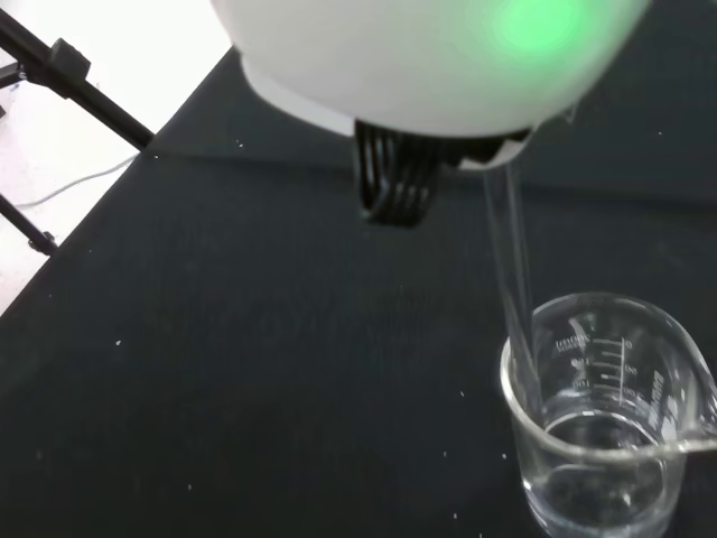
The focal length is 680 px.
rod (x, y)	513,280
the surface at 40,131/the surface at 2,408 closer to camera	The surface at 2,408
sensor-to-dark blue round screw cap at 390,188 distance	No dark blue round screw cap visible
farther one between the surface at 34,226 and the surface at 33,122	The surface at 33,122
